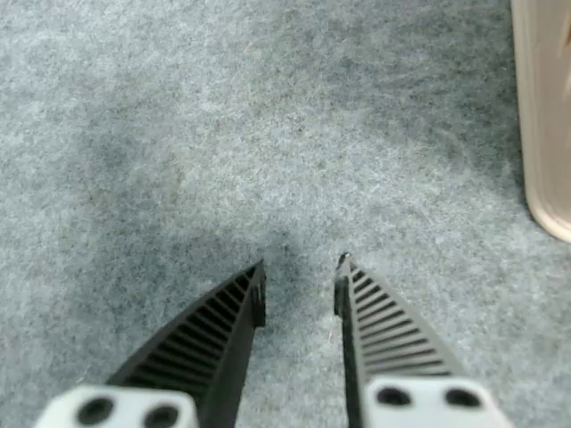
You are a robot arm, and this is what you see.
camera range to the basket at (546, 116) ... 13.7 cm
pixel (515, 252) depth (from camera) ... 14.0 cm
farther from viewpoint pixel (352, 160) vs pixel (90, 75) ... pixel (90, 75)
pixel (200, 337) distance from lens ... 9.5 cm
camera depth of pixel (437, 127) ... 15.6 cm
